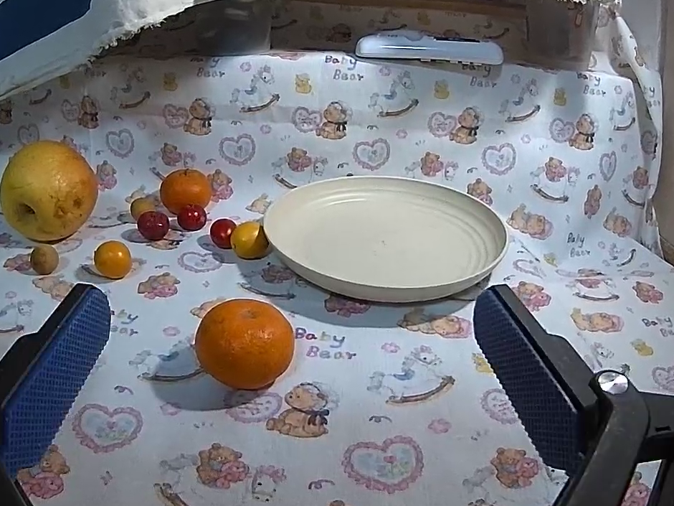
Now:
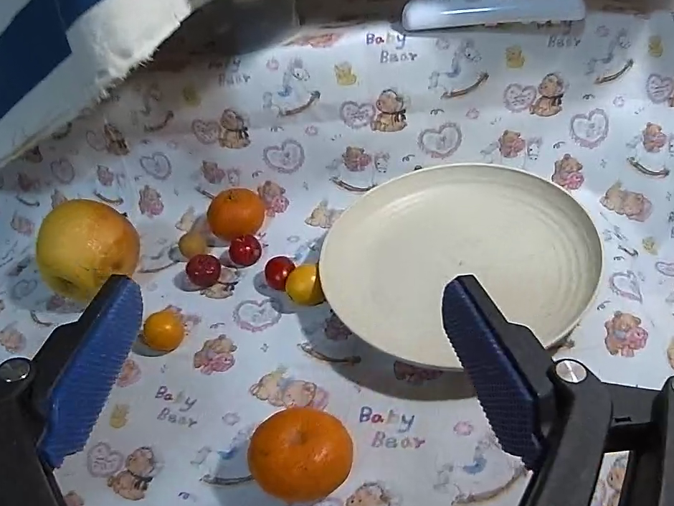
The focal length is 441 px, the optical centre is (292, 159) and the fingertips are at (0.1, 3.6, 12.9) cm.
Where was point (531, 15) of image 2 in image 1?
[459, 56]
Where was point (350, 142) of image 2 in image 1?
[296, 143]
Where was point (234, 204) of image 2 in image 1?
[187, 179]
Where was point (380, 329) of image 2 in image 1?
[314, 273]
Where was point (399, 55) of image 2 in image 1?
[349, 75]
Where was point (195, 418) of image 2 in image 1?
[136, 329]
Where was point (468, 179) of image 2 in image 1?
[395, 187]
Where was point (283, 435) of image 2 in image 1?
[235, 310]
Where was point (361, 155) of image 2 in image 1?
[304, 157]
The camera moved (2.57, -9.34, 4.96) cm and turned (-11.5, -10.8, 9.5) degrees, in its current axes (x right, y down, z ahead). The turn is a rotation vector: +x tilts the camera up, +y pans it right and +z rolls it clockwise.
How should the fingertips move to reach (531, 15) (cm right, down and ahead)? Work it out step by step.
In image 1: (459, 56)
Lens distortion: too large to triangulate
Depth by eye ≈ 26.9 cm
Right of the camera ≈ 17.1 cm
Down from the camera ≈ -10.3 cm
Offset = (right, down, depth) - fingertips = (17.1, -10.3, 26.9) - (0.1, 3.6, 12.9) = (17.0, -13.9, 14.0) cm
Between the fingers? no
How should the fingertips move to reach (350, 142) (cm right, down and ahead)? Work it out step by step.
In image 1: (296, 143)
Lens distortion: small
Without the rotation = (296, 143) rotated by (11.5, 10.8, -9.5) degrees = (371, 44)
Shift in y = 44 - 142 = -98 px
Pixels from centre = 44 - 159 = -115 px
Depth = (focal length × move down - pixels from centre × move ahead) / shift = (441 × (-9.34) - (-115) × 4.96) / (-98) = (-4118.94 - (-570.4)) / (-98) = -3548.54 / (-98) = 36.2 cm
Right of the camera = (x - centre x) × depth / focal length = (350 - 292) × 36.2 / 441 = 4.8 cm
Down from the camera = (y - centre y) × depth / focal length = (142 - 159) × 36.2 / 441 = -1.4 cm
Offset = (right, down, depth) - fingertips = (4.8, -1.4, 36.2) - (0.1, 3.6, 12.9) = (4.7, -5.0, 23.3) cm
Between the fingers? no
